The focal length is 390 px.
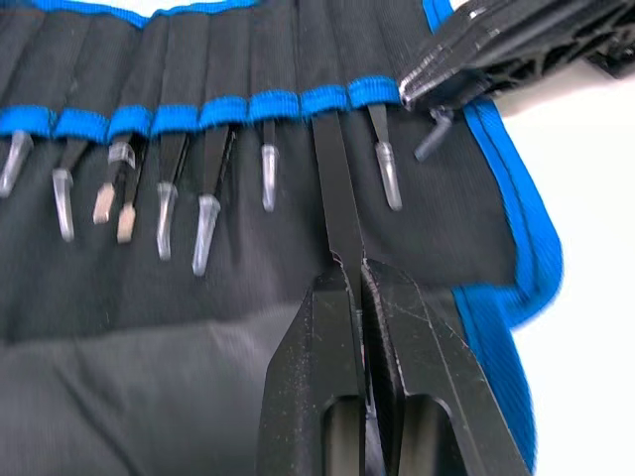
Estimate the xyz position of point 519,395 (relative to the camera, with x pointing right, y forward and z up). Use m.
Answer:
(0.050, 0.096, -0.039)

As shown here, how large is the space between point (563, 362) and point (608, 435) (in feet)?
0.06

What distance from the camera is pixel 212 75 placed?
14.9cm

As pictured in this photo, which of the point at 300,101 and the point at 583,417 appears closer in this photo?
the point at 583,417

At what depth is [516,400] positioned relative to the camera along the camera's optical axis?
0.313ft

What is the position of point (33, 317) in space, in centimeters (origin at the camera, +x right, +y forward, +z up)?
(-8.2, 11.1, -2.4)

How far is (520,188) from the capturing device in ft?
0.40

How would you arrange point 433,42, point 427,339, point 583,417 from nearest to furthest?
1. point 427,339
2. point 583,417
3. point 433,42

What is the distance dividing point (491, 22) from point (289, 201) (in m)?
0.08

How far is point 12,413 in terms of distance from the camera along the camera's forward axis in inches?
4.03

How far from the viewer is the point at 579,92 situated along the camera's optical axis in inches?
5.68

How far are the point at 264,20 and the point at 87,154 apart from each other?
0.09 meters

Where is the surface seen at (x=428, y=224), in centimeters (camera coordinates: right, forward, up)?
(3.3, 11.9, 0.4)

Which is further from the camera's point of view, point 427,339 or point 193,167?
point 193,167

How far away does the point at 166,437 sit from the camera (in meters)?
0.10

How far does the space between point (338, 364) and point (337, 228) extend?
0.188 feet

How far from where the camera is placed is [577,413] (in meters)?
0.10

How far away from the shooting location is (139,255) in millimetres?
121

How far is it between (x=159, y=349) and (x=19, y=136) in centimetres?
9.3

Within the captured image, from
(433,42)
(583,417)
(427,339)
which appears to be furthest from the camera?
(433,42)

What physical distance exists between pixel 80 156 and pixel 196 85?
48 mm

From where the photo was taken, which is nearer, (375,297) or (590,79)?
(375,297)

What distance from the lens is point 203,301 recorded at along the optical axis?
0.370ft
